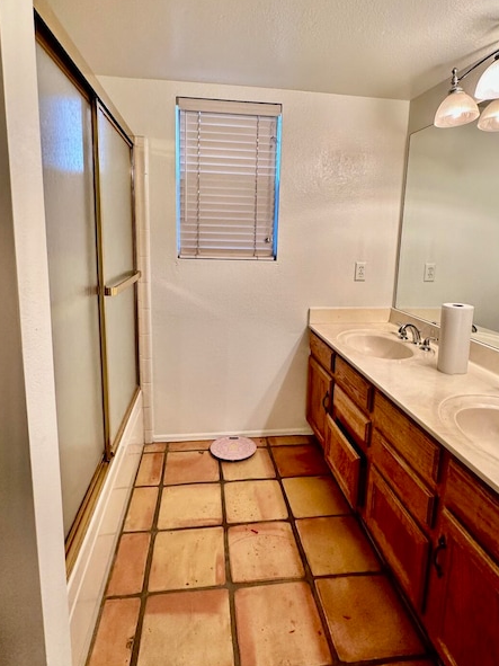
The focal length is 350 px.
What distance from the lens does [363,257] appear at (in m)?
2.21

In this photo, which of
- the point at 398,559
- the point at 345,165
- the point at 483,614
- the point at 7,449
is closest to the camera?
the point at 7,449

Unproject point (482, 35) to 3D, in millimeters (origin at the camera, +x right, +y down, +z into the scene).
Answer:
(968, -1240, 1297)

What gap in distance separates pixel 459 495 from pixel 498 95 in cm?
143

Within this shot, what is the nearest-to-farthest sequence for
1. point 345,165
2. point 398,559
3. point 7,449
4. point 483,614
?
point 7,449 < point 483,614 < point 398,559 < point 345,165

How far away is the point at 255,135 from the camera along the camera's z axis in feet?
6.42

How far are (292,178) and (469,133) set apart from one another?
0.94m

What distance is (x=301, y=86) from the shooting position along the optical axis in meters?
1.83

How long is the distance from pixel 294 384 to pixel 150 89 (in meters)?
1.98

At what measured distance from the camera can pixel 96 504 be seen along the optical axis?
4.41ft

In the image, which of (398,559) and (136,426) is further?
(136,426)

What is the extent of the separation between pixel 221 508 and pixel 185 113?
2.14 m

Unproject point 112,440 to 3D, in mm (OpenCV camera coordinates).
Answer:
(-599, 447, 1618)

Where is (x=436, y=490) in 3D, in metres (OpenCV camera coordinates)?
(0.56, 0.46, 1.10)

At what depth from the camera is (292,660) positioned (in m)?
1.25

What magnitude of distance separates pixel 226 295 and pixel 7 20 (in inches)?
67.4

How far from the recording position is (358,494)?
1640 millimetres

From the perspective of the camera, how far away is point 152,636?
133cm

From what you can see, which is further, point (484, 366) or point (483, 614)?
point (484, 366)

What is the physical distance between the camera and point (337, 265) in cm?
220

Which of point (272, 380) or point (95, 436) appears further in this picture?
point (272, 380)

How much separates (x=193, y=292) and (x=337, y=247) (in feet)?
3.12

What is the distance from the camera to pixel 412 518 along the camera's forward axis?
4.05 feet
